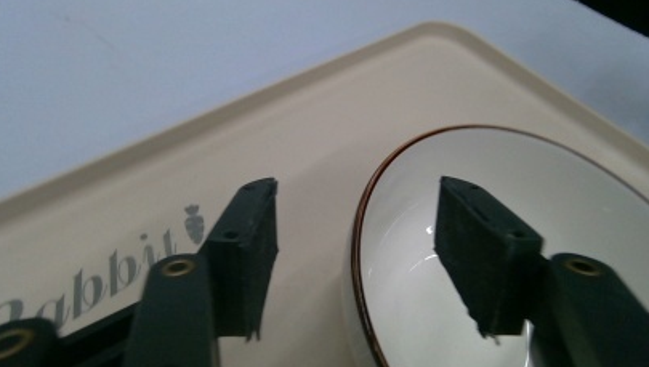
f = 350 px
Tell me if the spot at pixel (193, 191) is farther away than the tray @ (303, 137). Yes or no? No
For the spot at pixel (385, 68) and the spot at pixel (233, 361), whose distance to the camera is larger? The spot at pixel (385, 68)
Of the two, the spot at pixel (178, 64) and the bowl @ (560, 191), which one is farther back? The spot at pixel (178, 64)
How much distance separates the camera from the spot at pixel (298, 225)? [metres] Approximately 0.165 m
